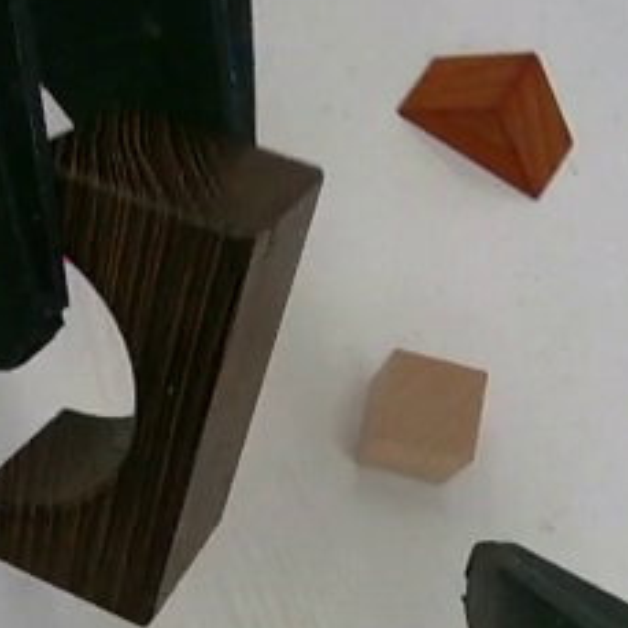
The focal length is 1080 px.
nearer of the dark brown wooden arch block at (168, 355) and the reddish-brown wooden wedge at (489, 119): The dark brown wooden arch block
